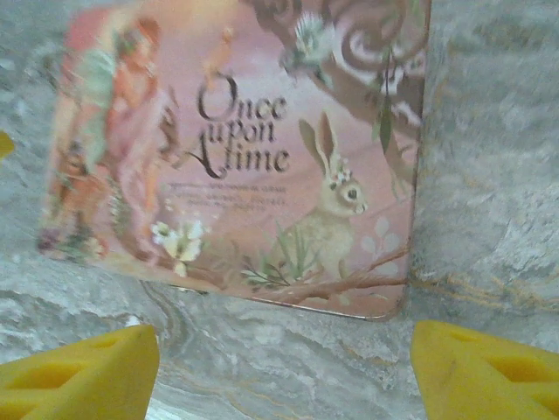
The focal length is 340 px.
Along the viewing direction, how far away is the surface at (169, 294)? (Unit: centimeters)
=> Roughly 29.8 centimeters.
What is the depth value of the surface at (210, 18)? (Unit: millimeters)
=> Roughly 200 millimeters.
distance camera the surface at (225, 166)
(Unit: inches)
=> Roughly 7.5 inches.
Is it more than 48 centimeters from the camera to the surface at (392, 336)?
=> No.
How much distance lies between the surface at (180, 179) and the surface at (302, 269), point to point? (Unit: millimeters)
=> Roughly 90 millimeters.
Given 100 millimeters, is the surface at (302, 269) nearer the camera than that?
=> No.
